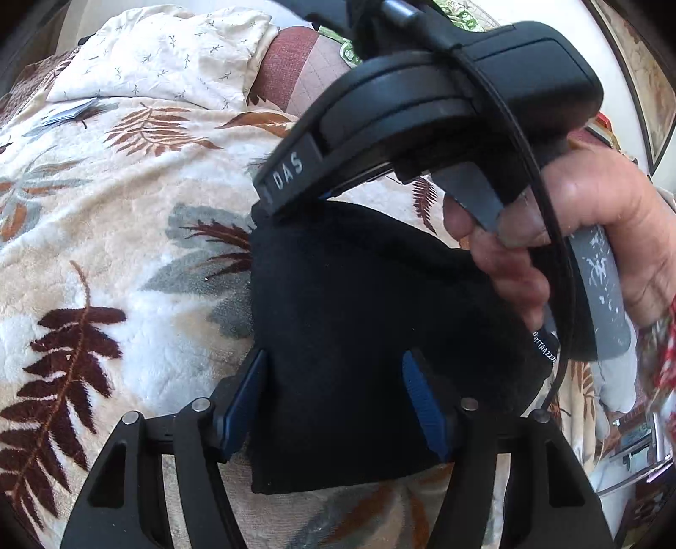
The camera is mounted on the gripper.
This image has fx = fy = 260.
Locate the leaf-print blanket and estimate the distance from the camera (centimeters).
(126, 236), 12.5 cm

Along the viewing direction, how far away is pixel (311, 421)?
9.2 cm from the camera.

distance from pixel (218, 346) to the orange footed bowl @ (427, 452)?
I don't see an orange footed bowl.

